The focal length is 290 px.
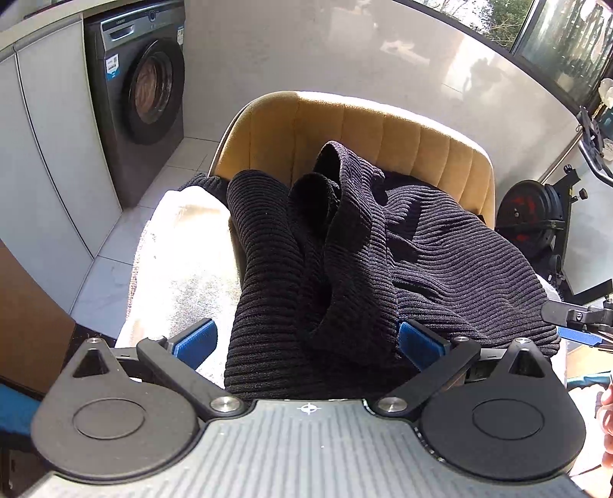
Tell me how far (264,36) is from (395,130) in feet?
3.723

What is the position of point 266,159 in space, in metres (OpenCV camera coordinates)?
(-0.041, -0.091, 0.271)

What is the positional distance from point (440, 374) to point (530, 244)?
132.0 cm

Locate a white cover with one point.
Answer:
(184, 245)

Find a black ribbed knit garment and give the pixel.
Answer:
(345, 245)

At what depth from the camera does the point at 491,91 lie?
95.7 cm

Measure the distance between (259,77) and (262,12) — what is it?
340 millimetres

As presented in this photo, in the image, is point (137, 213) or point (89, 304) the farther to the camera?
point (137, 213)

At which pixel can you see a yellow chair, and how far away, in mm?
[383, 130], 280 mm

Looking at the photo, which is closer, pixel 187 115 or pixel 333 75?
pixel 333 75

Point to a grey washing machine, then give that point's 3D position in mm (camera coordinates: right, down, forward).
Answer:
(141, 92), at (-657, -628, 852)

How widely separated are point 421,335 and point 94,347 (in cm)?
12.6

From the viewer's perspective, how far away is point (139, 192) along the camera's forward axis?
3.597 feet

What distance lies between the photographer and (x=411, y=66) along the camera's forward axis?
1.007m

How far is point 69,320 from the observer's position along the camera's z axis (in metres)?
0.711

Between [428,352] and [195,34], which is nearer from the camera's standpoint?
[428,352]

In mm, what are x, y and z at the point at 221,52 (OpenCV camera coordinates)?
(-409, -942, 1063)

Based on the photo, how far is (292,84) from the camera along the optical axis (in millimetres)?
1180

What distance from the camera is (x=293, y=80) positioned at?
1166 mm

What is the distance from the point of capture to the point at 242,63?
1113 millimetres

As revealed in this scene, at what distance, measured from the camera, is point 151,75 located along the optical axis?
2.856ft
